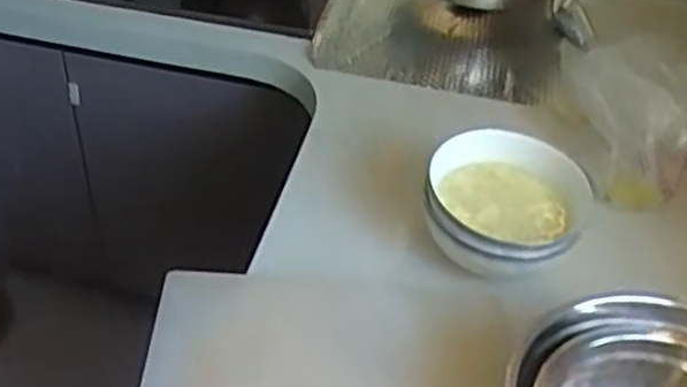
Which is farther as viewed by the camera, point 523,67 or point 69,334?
point 69,334

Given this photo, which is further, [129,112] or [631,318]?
[129,112]

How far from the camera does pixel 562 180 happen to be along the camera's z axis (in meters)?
0.77

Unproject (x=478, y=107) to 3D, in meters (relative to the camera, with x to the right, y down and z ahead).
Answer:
(0.171, -0.111, 1.034)

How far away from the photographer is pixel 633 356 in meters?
0.66

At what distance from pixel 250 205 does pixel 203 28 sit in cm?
38.9

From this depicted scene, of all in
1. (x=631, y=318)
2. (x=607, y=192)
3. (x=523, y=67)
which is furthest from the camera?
(x=523, y=67)

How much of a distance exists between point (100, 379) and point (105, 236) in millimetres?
309

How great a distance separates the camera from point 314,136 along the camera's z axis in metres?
1.03

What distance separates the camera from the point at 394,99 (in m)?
1.04

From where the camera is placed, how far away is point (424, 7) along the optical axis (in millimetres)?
1207

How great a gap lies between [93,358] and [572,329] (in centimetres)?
121.2

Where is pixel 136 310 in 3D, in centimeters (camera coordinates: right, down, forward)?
(-43.9, 24.8, 159.7)

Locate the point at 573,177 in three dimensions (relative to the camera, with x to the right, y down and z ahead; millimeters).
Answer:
(213, -14, 759)

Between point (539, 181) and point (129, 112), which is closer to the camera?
point (539, 181)

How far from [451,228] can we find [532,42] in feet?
1.87

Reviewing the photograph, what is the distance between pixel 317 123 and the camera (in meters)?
1.02

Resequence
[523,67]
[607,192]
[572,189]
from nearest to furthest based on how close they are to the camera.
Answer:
1. [572,189]
2. [607,192]
3. [523,67]

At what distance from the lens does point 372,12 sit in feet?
3.80

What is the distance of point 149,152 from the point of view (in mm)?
1417

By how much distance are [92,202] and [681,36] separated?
109.9cm

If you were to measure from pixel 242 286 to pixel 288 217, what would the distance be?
0.32 meters

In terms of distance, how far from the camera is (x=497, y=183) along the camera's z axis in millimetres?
795
